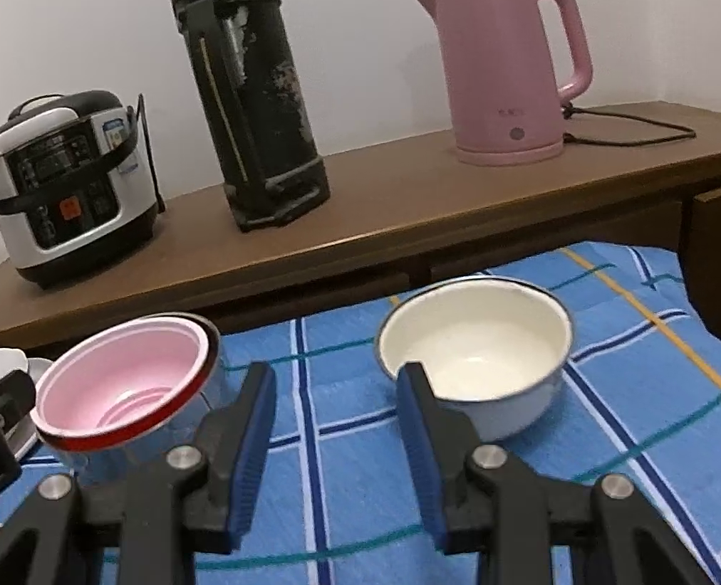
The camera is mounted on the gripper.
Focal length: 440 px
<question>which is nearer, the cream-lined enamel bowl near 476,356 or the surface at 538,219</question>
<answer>cream-lined enamel bowl near 476,356</answer>
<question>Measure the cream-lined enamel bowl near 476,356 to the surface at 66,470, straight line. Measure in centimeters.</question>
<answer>27.8</answer>
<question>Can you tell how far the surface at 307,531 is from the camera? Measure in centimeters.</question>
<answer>18.4</answer>
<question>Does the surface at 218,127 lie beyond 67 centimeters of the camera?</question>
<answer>no</answer>
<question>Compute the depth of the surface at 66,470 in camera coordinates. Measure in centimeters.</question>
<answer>22.6</answer>
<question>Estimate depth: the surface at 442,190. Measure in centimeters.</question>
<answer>42.8</answer>
